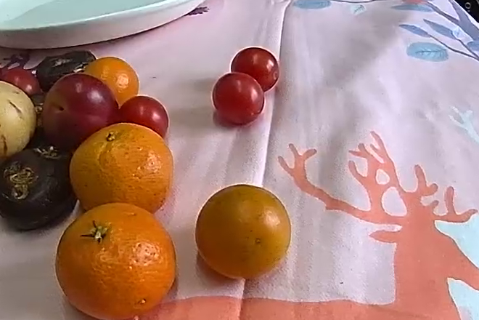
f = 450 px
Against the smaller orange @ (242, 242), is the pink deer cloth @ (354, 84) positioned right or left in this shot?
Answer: Right.
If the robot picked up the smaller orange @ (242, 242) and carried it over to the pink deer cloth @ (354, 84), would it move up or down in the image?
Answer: Up.
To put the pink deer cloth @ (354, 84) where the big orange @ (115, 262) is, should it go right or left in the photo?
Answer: Left.
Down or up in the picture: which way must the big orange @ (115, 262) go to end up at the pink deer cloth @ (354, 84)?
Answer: Up.
